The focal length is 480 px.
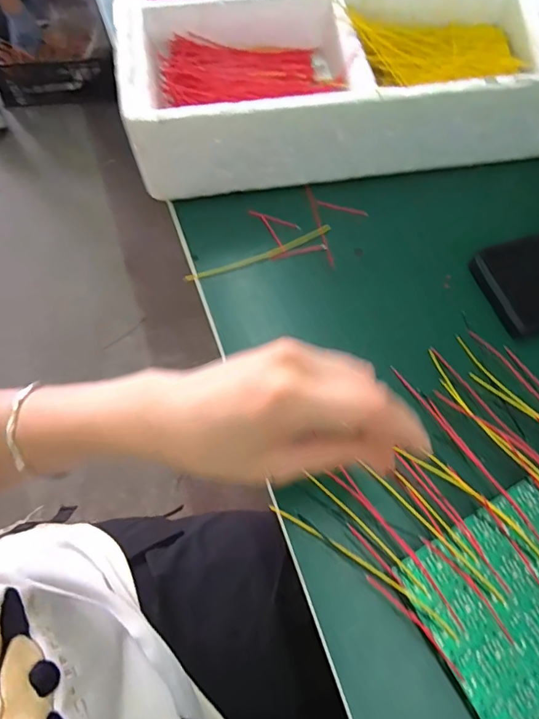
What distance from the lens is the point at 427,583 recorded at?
10.53 inches

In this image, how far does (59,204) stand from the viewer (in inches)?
62.97

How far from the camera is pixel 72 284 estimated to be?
1548 mm

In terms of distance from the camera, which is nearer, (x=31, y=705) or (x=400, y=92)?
(x=31, y=705)

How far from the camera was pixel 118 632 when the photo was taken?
0.33m

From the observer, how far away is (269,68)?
44.0 centimetres

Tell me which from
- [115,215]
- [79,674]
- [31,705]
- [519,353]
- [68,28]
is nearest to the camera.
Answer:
[31,705]

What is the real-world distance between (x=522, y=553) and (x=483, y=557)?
24mm

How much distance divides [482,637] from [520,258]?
0.876 ft

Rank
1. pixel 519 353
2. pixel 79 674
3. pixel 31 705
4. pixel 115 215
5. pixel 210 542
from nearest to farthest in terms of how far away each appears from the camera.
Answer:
pixel 31 705 → pixel 79 674 → pixel 519 353 → pixel 210 542 → pixel 115 215

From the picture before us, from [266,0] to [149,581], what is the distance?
0.51m

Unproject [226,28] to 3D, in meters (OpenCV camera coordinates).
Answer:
(-0.038, -0.299, 0.443)

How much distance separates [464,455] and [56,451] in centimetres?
25.3

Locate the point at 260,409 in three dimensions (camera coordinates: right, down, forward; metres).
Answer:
(-0.003, 0.022, 0.209)

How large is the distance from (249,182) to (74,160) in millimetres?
1441

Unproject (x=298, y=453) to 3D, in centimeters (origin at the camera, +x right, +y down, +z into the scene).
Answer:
(1.4, 4.4, 22.7)

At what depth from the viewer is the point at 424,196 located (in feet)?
1.37

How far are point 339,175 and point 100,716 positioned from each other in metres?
0.41

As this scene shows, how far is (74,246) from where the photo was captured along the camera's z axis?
5.101 feet

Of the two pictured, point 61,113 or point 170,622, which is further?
point 61,113

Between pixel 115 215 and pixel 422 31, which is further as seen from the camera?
pixel 115 215

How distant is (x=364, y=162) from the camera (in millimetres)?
411

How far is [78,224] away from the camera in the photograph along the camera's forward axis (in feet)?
5.16
